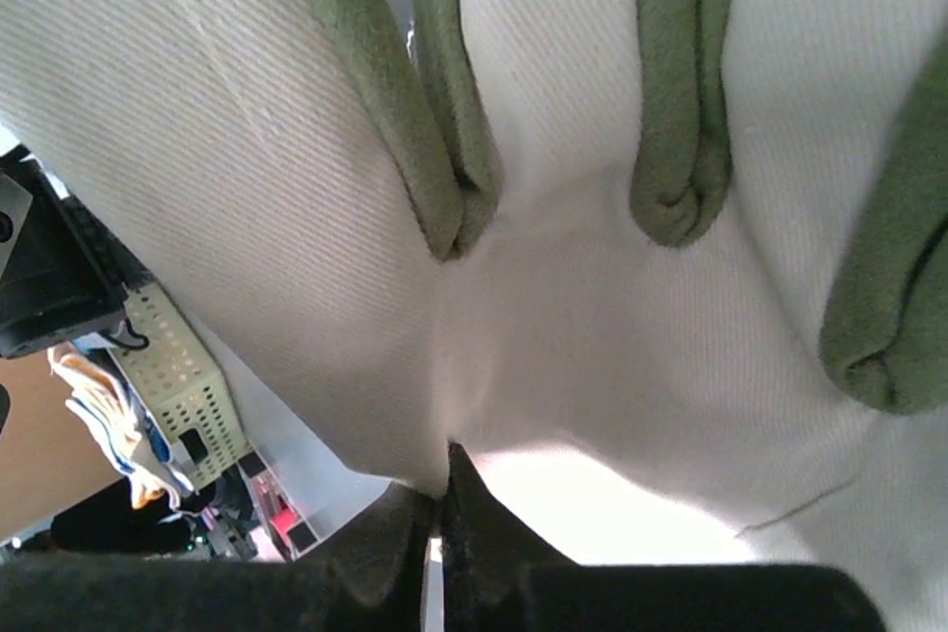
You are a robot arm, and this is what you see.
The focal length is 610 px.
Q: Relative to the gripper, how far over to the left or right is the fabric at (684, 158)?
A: 3.3 cm right or so.
